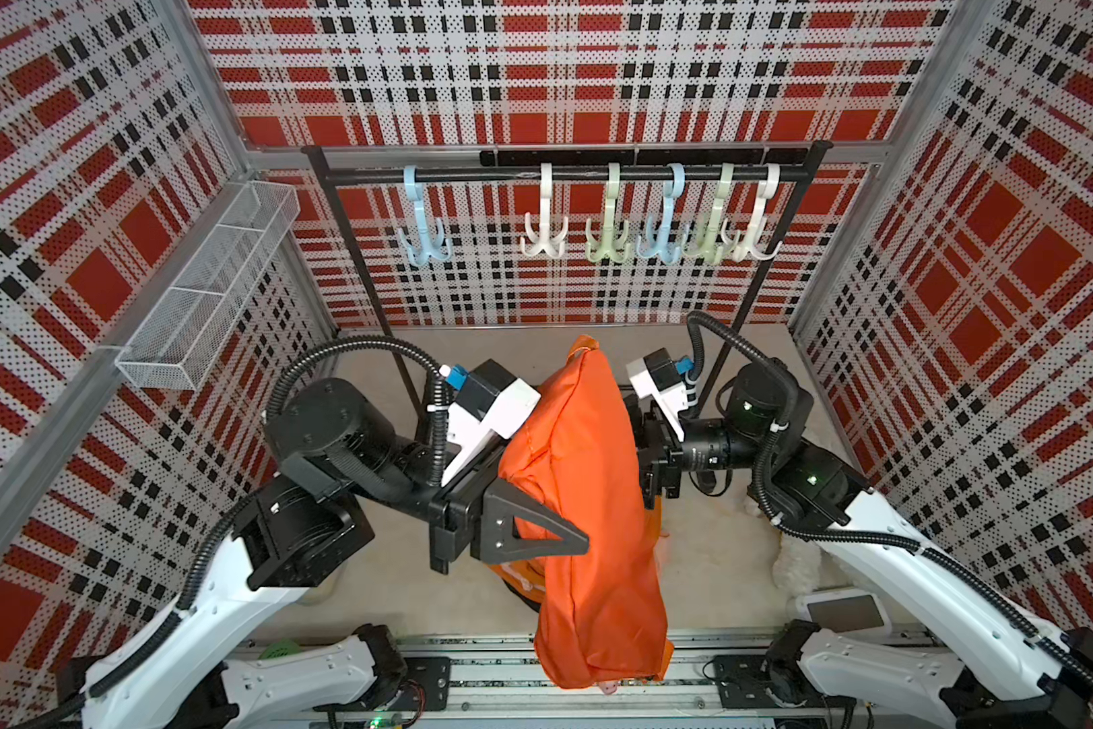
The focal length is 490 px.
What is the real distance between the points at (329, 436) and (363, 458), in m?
0.032
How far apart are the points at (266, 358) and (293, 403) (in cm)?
78.1
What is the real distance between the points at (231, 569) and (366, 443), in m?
0.159
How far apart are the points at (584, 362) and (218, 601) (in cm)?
32.6
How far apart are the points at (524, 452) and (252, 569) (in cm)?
22.5
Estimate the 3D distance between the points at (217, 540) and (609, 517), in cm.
30.5
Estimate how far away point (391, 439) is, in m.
0.366
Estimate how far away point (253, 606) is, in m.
0.362
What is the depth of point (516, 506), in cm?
34.3
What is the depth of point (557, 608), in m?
0.356
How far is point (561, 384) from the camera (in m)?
0.358
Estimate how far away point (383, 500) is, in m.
0.383
